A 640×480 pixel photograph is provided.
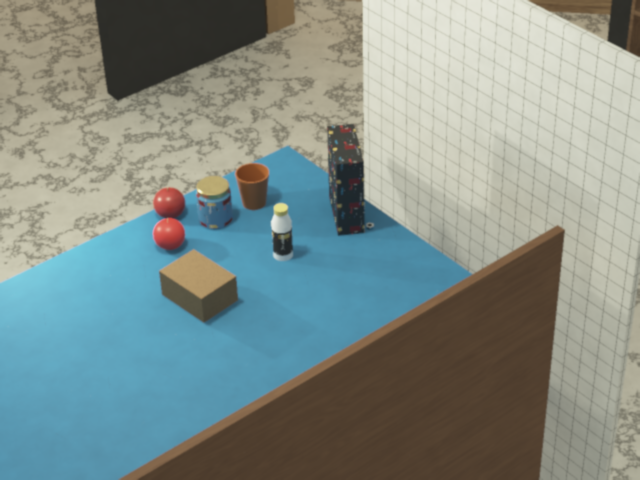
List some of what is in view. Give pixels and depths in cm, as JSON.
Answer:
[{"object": "box", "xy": [346, 179], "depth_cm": 312.7}, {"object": "cup", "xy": [253, 185], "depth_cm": 324.9}]

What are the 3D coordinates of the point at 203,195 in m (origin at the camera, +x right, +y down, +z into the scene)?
(-0.262, -0.100, 3.199)

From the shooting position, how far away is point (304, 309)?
302.9cm

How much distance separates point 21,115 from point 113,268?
234.8cm

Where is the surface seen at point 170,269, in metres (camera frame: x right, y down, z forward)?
(-0.319, 0.063, 3.038)

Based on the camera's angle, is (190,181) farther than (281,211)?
Yes

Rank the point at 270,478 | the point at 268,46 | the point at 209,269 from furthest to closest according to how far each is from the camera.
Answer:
the point at 268,46 > the point at 209,269 > the point at 270,478

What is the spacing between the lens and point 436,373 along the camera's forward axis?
108.51 inches

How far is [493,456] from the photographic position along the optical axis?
3.065m

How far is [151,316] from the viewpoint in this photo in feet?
9.922

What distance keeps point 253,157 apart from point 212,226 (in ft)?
6.115

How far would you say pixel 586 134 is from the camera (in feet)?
9.878

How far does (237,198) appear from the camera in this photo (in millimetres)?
3344

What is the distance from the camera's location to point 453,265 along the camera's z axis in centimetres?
313.0

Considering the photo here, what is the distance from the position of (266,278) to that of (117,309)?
330 mm

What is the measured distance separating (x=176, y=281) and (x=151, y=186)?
2.001m

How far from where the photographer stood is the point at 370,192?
3.788 m
